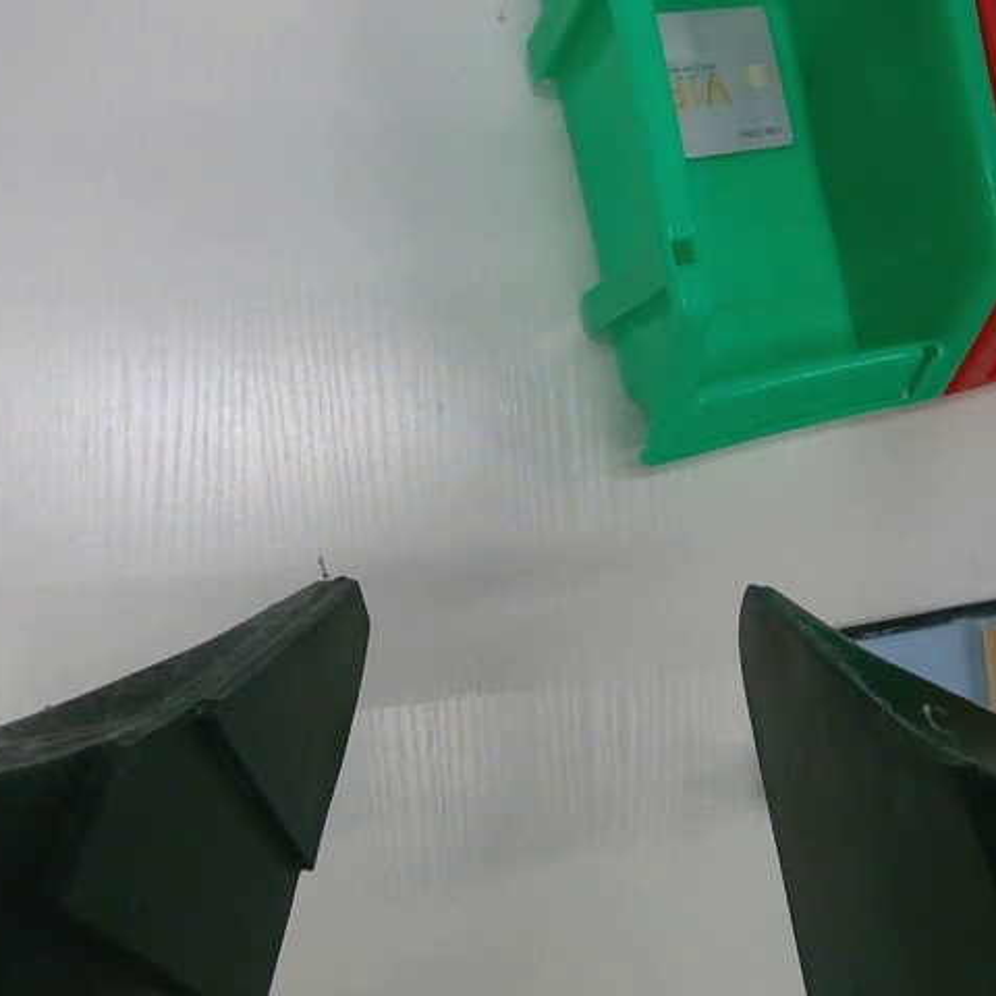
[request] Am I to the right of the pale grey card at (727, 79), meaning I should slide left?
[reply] no
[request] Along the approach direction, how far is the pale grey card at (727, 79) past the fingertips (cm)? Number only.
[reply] 23.6
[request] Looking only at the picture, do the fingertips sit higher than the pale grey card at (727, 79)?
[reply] no
